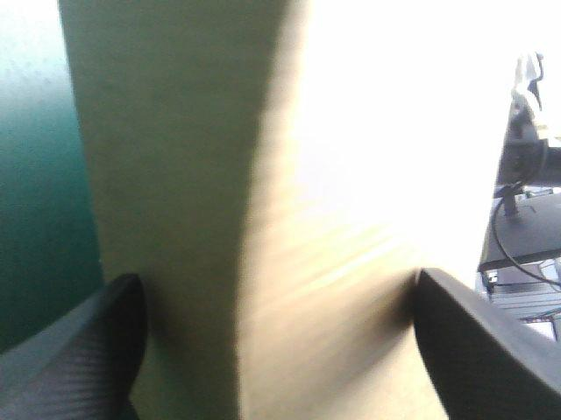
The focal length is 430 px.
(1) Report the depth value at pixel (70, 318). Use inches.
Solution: 3.6
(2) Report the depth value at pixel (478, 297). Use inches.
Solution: 3.9
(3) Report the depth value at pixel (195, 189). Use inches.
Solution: 3.6
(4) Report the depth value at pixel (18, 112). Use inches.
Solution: 10.5
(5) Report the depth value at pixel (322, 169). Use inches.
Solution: 3.4
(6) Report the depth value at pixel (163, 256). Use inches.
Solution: 4.2
